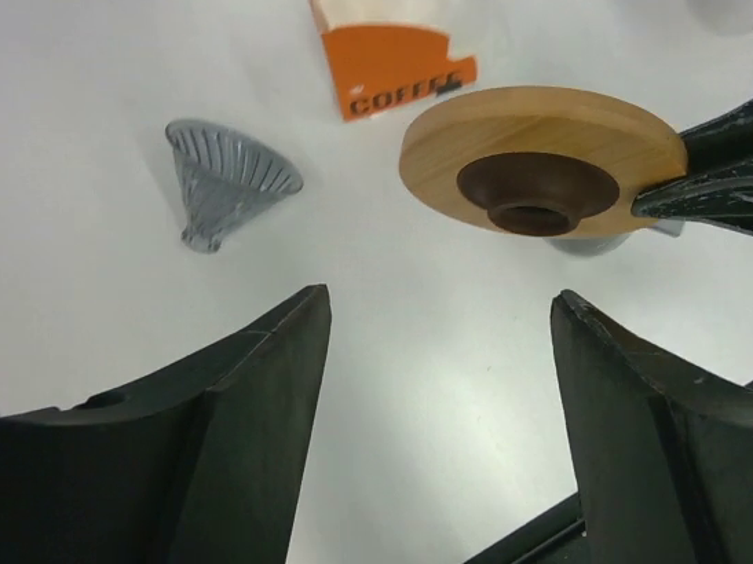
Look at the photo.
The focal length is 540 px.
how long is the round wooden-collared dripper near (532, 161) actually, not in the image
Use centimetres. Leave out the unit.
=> 10.5
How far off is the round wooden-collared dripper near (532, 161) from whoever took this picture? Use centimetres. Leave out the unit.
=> 20.1
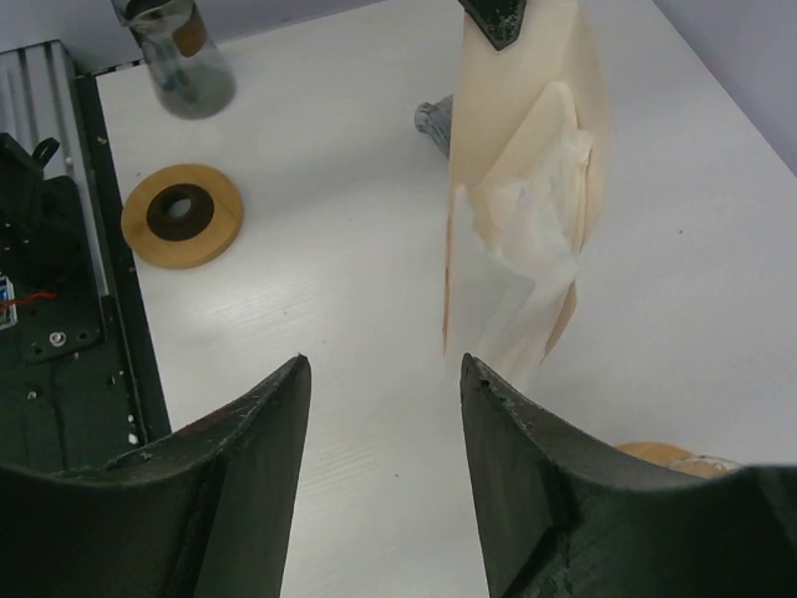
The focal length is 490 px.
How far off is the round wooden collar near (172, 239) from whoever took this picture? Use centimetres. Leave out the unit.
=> 48.5
